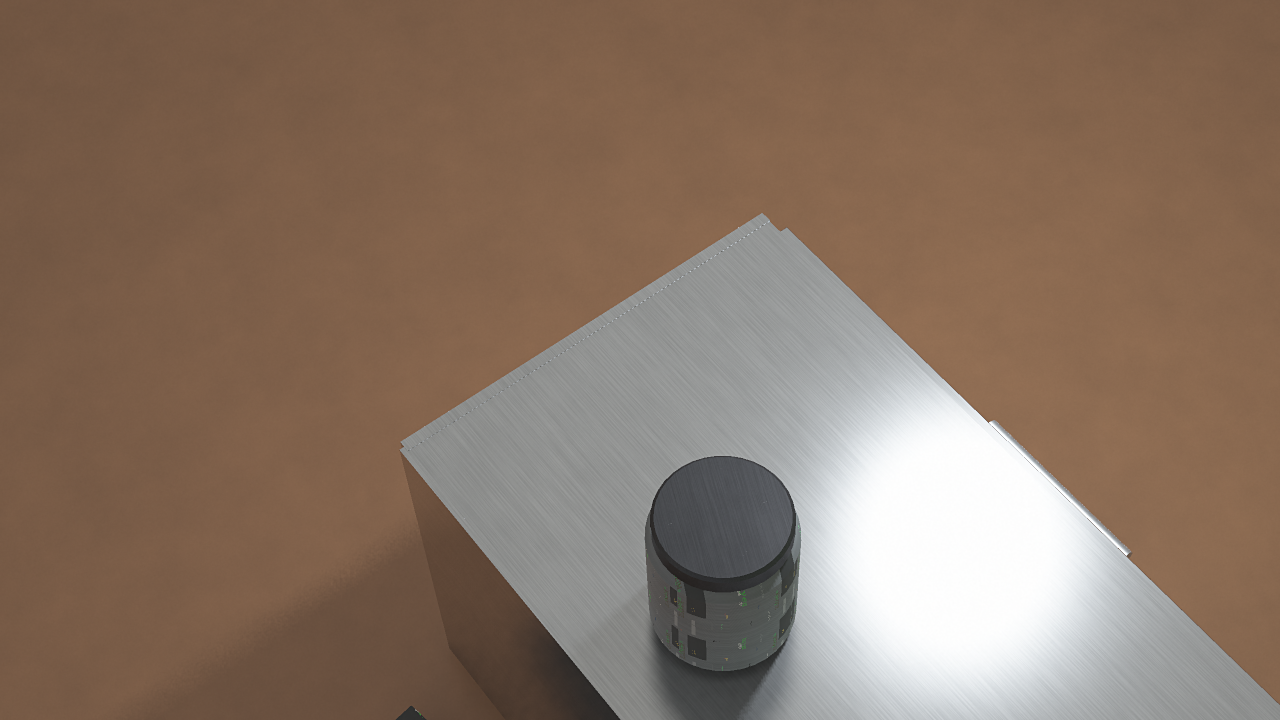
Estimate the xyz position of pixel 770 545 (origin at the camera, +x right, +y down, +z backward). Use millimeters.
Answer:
(71, 101, -1087)

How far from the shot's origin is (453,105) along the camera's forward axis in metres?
1.792

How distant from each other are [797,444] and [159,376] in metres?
0.625

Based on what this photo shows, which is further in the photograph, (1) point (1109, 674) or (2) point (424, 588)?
(2) point (424, 588)

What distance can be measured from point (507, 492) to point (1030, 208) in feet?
2.160

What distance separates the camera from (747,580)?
3.541 ft

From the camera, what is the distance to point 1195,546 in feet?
4.984

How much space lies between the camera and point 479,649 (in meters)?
1.395

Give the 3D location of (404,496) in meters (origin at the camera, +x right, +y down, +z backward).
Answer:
(-0.184, 0.107, -1.566)

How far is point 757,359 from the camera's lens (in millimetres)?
1288

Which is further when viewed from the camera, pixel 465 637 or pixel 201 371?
pixel 201 371

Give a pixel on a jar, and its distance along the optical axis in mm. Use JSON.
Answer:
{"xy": [722, 563], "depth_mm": 1082}

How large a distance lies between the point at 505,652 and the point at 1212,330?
0.668 m

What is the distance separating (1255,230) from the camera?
5.528 ft

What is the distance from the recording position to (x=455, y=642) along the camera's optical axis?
1458 mm

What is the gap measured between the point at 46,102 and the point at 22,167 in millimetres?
76

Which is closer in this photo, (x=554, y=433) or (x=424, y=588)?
(x=554, y=433)

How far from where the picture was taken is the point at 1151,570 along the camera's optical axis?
1.509 metres
